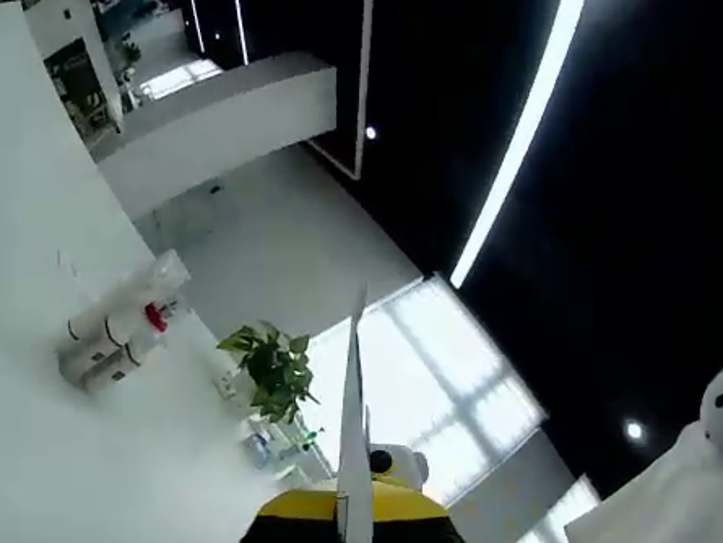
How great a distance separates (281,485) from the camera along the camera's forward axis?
1.043m

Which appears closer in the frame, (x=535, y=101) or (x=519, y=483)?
(x=535, y=101)

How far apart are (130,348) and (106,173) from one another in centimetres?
254.5

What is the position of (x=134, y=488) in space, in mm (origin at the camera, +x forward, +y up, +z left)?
(261, -229, 254)

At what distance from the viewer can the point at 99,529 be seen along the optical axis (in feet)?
0.537

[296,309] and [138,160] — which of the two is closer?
[138,160]

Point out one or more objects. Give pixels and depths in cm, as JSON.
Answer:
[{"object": "red fitting", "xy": [156, 316], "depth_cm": 34.4}, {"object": "green plant", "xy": [272, 368], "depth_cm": 110.7}]

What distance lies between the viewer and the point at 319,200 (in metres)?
3.517

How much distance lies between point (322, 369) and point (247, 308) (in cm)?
82.3

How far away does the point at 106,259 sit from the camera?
577 millimetres

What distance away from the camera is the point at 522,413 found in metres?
2.584

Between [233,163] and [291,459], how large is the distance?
96.65 inches

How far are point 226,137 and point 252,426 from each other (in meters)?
2.274

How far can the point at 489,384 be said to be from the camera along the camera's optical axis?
2.697 m

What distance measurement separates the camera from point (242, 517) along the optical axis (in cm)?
50.8

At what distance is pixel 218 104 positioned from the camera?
2270mm

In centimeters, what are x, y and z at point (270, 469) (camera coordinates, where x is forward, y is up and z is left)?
(108.2, -71.8, 33.6)
